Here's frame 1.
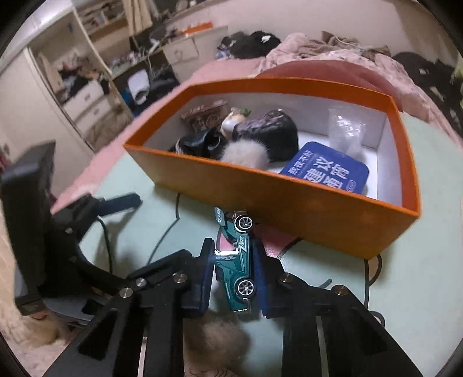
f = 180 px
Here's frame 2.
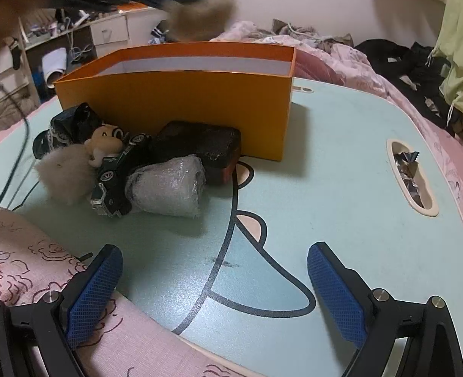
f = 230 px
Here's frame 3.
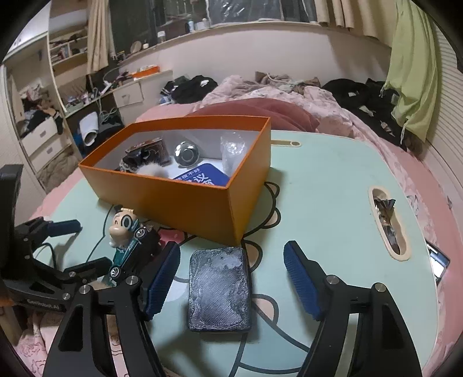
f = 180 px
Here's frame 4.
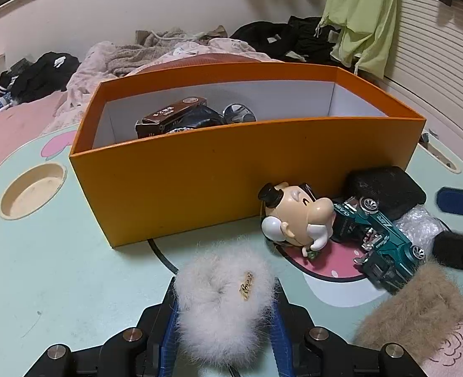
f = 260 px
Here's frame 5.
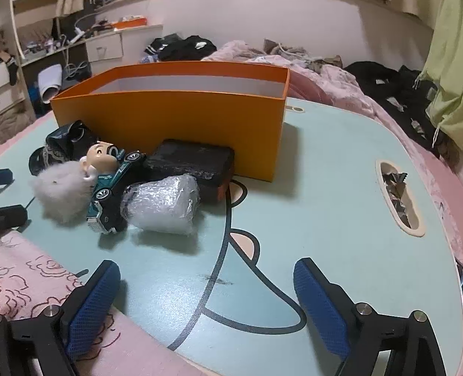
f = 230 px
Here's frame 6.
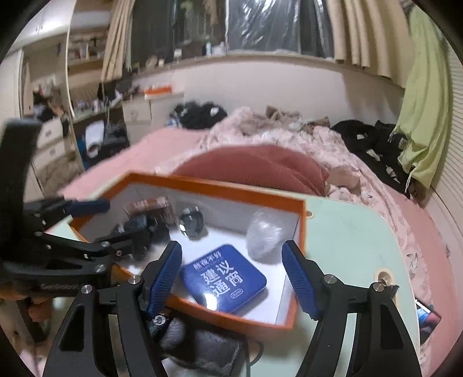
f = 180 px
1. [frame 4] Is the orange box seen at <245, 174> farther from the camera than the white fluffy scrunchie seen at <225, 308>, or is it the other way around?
The orange box is farther.
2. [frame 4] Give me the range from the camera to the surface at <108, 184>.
Depth: 12.2 centimeters.
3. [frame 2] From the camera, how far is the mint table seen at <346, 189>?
17.9 centimeters or so.
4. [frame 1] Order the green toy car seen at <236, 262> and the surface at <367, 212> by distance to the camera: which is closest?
The surface at <367, 212>, it seems.
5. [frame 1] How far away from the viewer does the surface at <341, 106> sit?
Depth: 14.8 centimeters.
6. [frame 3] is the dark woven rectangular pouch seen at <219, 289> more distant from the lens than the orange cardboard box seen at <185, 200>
No
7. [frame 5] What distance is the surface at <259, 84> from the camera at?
It's 27.9 centimeters away.
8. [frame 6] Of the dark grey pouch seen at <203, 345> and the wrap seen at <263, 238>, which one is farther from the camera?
The wrap is farther.
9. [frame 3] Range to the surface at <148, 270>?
Somewhere near 8.3 centimeters.
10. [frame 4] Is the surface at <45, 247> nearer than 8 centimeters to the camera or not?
No
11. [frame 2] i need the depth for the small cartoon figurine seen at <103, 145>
The depth is 16.3 centimeters.
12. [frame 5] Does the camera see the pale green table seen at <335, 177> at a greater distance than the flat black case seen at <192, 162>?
Yes
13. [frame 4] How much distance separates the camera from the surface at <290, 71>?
The depth is 24.8 centimeters.
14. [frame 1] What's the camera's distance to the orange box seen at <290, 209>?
Its depth is about 10.6 centimeters.
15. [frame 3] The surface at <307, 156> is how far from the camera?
The depth is 24.8 centimeters.
